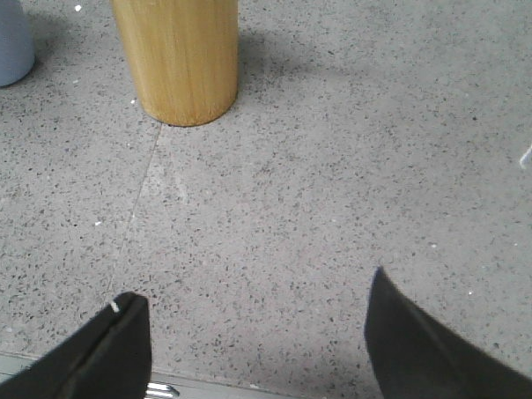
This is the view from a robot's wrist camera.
the bamboo cylinder located at [181, 43] left-right relation to gripper = Left.
the bamboo cylinder located at [181, 43] ahead of fingertips along the approach axis = 18.6 centimeters.
required vertical fingertip shift to the bamboo cylinder located at [181, 43], wrist frame = 6.8 centimeters up.
